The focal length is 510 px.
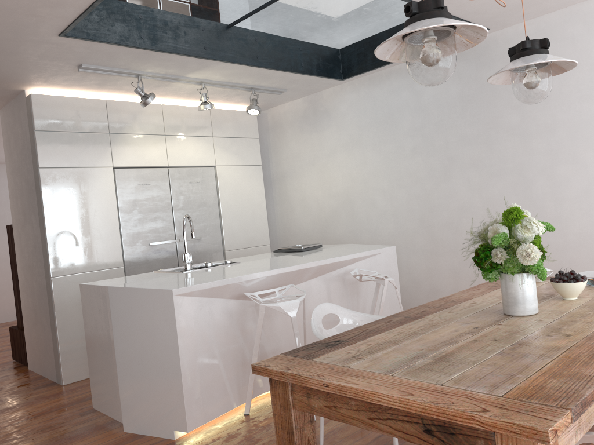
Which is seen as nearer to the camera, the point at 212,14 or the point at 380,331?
the point at 380,331

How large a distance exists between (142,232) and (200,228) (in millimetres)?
650

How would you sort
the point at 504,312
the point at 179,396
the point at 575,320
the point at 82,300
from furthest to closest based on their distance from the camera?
the point at 82,300
the point at 179,396
the point at 504,312
the point at 575,320

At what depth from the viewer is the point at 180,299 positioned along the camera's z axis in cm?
294

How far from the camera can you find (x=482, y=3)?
3.45 m

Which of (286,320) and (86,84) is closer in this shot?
(286,320)

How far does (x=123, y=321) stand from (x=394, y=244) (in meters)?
2.75

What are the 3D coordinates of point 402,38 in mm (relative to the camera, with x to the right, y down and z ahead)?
(365, -635, 1773)

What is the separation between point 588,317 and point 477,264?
428mm

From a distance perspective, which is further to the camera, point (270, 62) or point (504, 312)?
point (270, 62)

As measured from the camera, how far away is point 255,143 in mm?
5857

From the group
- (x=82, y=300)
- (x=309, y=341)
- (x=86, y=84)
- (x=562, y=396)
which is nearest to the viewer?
(x=562, y=396)

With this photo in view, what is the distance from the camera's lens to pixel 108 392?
10.8 feet

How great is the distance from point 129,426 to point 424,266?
2852 mm

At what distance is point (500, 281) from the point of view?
2.07m

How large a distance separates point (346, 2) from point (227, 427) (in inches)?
124

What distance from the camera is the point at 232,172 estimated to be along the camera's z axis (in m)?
5.61

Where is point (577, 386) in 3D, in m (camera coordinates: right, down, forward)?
(0.68, 0.40, 1.25)

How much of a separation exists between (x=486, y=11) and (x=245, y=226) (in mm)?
3197

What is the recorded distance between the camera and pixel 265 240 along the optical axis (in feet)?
19.3

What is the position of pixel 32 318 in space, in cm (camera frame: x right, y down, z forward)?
(-244, 89, 474)

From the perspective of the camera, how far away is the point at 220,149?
18.1 ft

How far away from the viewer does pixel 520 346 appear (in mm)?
1619
